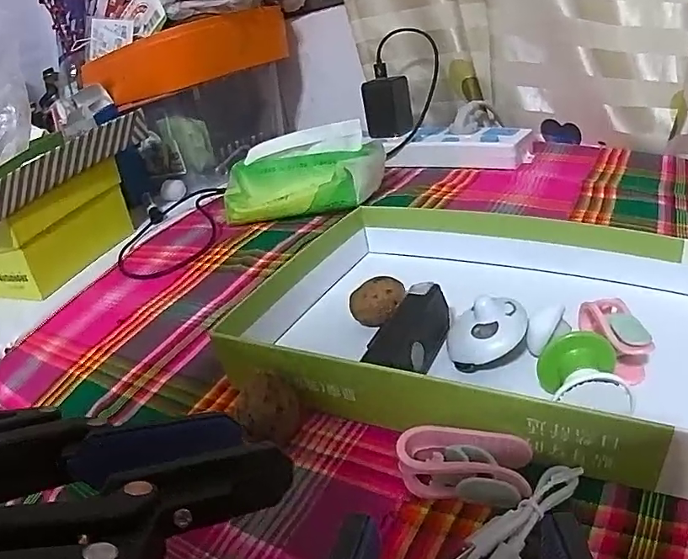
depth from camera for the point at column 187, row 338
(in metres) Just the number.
0.322

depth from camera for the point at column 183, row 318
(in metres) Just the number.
0.347

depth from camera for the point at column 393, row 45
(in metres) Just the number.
0.588

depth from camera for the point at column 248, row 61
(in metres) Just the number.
0.606

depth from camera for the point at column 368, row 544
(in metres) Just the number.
0.099

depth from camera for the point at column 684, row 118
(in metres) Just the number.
0.439

